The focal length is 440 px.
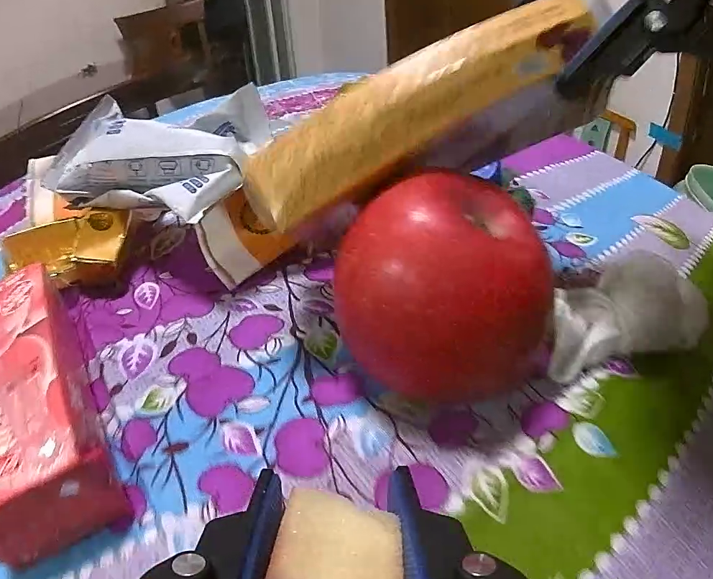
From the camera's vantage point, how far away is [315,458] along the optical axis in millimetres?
136

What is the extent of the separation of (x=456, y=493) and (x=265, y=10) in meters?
2.52

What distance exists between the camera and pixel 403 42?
1.84 m

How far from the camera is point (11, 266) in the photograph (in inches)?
8.44

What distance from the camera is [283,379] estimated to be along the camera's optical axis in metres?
0.16

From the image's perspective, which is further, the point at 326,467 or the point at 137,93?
the point at 137,93

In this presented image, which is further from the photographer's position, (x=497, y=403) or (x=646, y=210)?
(x=646, y=210)

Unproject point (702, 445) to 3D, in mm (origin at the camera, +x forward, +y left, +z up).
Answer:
(131, -143, -55)

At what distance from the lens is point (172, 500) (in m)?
0.12

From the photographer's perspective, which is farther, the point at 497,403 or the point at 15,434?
the point at 497,403

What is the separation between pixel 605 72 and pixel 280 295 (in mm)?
165

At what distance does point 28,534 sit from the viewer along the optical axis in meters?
0.09

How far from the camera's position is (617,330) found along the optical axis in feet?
0.53

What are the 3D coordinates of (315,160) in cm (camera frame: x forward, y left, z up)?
(12.9, 1.2, 3.9)

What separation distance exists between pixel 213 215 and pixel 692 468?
0.769 ft

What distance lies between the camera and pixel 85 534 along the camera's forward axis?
10.8 centimetres

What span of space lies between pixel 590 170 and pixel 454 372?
0.29 metres

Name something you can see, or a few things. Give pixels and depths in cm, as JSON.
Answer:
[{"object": "crumpled white tissue", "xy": [629, 317], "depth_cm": 15.7}, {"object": "red apple", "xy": [443, 289], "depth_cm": 12.0}, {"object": "striped tablecloth", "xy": [658, 504], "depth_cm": 11.5}, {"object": "red box", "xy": [19, 404], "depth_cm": 11.0}, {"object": "silver-white wrapper", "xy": [148, 167], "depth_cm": 20.0}, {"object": "gold wrapper", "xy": [69, 246], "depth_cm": 21.2}]
